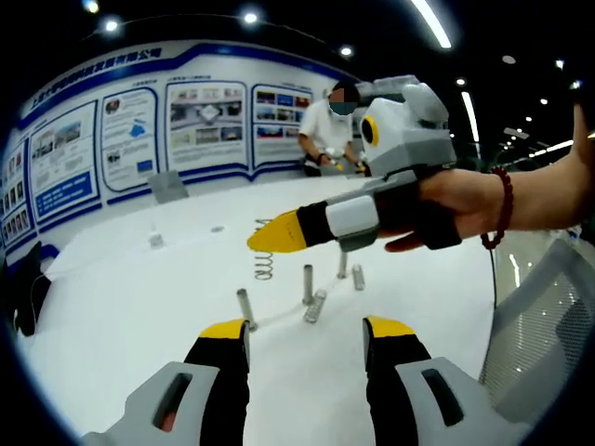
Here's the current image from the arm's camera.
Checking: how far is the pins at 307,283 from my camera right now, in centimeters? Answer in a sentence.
The z-distance from the camera to the pins at 307,283 is 23.8 centimeters.

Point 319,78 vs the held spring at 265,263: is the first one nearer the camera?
no

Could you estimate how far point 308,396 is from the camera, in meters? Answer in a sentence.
From the lens, point 308,396 is about 0.129 meters away.

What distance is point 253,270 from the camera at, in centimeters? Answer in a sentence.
The estimated depth of point 253,270 from the camera is 32.7 centimeters.

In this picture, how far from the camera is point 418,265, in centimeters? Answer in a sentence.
Seen from the camera, point 418,265 lies at a depth of 32.2 centimeters.

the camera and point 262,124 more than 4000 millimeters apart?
no

